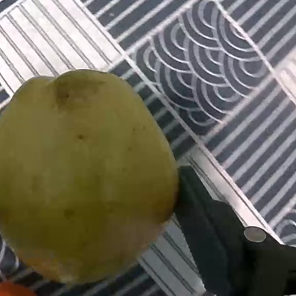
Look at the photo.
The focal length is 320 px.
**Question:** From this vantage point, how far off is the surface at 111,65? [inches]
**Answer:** 7.7

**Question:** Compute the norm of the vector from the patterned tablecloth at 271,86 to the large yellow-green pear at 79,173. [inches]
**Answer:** 6.5

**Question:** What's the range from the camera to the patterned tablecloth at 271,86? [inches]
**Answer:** 8.1

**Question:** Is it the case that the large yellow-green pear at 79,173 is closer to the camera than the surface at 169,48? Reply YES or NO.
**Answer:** YES

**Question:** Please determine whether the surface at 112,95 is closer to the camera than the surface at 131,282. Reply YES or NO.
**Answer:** YES

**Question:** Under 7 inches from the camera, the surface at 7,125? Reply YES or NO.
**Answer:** YES

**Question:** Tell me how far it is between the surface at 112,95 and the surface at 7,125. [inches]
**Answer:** 1.4

